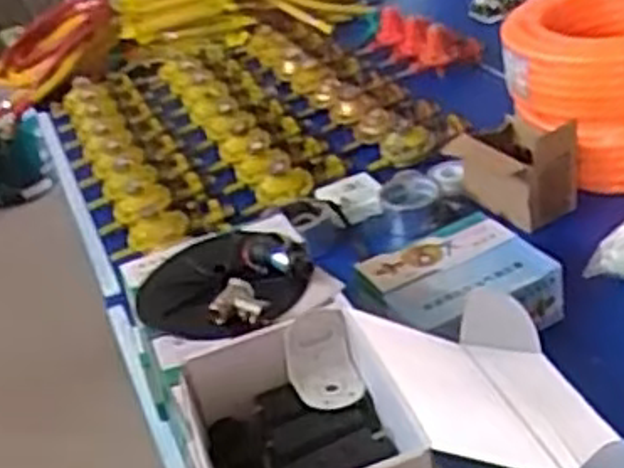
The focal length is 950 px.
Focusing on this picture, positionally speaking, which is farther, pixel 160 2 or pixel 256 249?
pixel 160 2

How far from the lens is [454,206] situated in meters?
1.345

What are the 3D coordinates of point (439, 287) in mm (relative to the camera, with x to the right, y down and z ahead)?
(141, 59, 1038)

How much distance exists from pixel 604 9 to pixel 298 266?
2.515 ft

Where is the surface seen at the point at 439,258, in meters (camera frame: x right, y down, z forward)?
(0.146, 0.028, 1.080)

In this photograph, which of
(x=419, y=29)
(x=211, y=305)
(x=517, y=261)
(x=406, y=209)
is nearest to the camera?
(x=211, y=305)

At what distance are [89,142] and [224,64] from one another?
16.14 inches

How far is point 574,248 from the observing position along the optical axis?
117.9 cm

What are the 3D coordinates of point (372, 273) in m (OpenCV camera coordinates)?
(0.068, 0.045, 1.071)

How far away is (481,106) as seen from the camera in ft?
5.044

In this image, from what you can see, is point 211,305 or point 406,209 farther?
point 406,209

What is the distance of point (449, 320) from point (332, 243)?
39.2 cm

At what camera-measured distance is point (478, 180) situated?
132.6 centimetres

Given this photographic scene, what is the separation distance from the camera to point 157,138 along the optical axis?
1643 millimetres

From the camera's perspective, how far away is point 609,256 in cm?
110.5

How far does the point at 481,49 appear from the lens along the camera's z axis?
187.5cm

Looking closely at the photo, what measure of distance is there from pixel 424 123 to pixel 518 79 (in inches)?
8.88

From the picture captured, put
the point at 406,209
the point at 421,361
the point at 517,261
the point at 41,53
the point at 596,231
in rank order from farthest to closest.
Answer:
the point at 41,53, the point at 406,209, the point at 596,231, the point at 517,261, the point at 421,361

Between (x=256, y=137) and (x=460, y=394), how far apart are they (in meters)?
0.923

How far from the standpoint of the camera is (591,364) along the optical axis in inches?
41.62

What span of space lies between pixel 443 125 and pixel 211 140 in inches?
15.72

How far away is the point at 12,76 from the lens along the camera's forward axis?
2.109m

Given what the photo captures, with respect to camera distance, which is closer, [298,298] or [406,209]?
[298,298]
